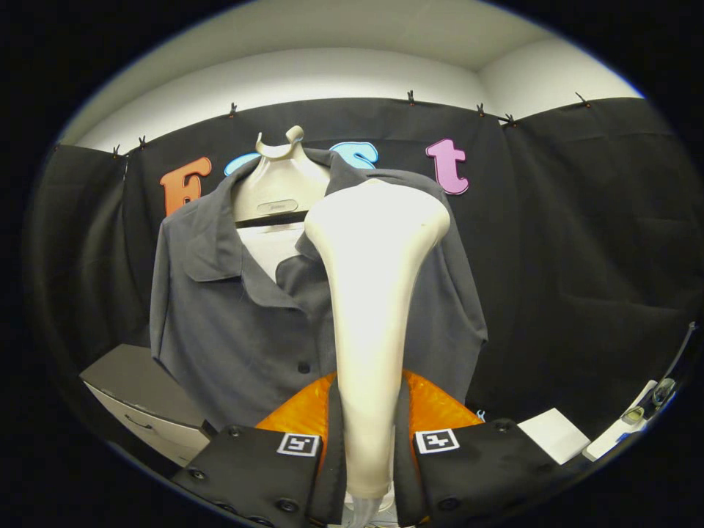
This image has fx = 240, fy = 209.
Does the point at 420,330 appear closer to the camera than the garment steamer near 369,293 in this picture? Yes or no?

no

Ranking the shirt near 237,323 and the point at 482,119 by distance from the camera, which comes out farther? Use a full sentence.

In terms of distance to the camera, between the shirt near 237,323 and the point at 482,119 the larger belongs to the point at 482,119.

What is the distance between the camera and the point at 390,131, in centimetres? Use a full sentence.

The camera is separated from the point at 390,131 by 81.4 centimetres.

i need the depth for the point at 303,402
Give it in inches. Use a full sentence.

The point at 303,402 has a depth from the camera of 3.9 inches.

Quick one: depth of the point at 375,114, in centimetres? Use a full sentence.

The point at 375,114 has a depth from the camera of 79.6 centimetres.

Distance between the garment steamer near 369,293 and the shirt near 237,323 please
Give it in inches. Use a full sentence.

The real-world distance between the garment steamer near 369,293 and the shirt near 237,323 is approximately 7.7 inches.

